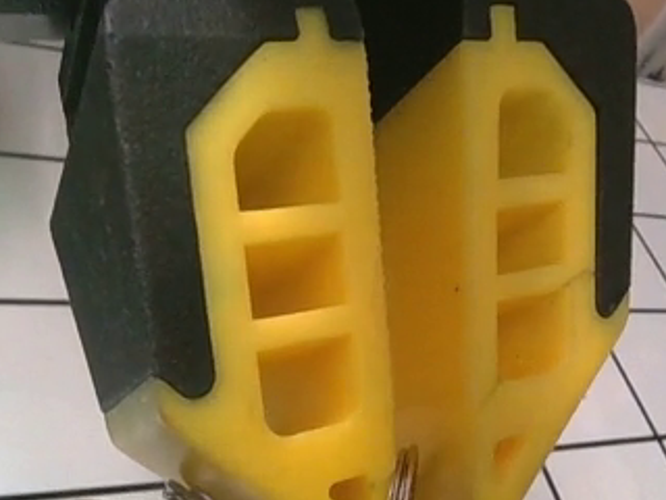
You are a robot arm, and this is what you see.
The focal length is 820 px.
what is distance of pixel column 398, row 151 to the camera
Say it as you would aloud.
One hundred one millimetres
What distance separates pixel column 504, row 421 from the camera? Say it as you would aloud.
Ninety-five millimetres
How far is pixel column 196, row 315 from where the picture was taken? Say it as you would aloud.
Seventy-eight millimetres
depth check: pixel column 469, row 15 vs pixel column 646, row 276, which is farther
Pixel column 646, row 276
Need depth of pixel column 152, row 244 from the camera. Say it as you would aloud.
Seventy-six millimetres
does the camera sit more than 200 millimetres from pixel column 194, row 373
No
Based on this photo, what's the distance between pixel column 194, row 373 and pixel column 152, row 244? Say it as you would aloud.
Thirteen millimetres
